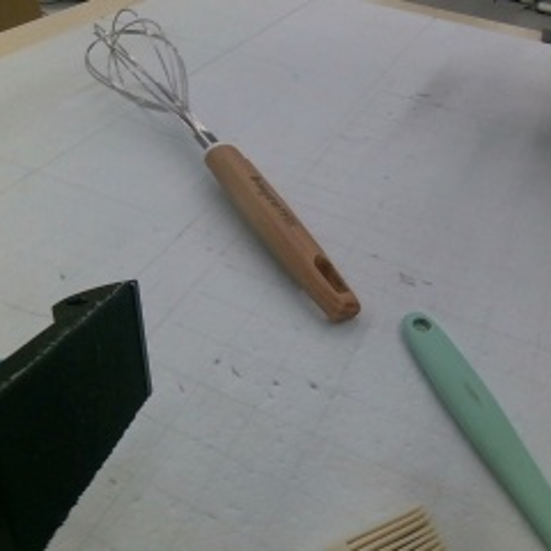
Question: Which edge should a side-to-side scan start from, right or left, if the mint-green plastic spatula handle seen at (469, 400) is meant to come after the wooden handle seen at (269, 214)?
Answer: left

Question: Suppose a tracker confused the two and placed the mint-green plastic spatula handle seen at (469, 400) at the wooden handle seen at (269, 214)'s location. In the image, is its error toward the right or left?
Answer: left

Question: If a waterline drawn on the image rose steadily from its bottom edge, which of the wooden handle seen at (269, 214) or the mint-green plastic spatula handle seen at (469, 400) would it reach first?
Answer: the mint-green plastic spatula handle

